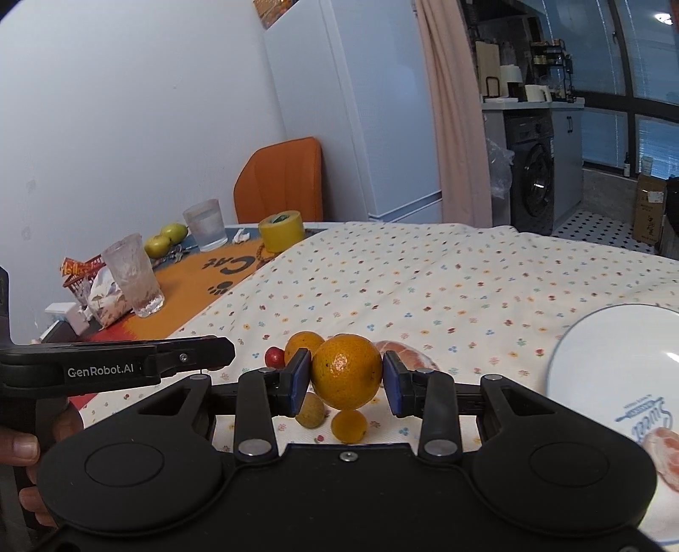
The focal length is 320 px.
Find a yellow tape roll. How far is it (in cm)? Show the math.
Location: (281, 230)
Endpoints: (262, 238), (302, 225)
Size in the image = sqrt((302 - 262)**2 + (238 - 225)**2) = 42 px
Physical size ~ 7.6 cm
Depth = focal length * physical size / size in the image = 320 * 7.6 / 42 = 57.9 cm
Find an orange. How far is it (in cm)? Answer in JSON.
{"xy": [347, 363], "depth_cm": 12.9}
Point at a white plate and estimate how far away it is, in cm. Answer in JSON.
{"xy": [614, 367], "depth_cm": 18.0}
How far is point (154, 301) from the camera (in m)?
0.45
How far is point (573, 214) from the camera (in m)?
2.00
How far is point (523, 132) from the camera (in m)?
1.33
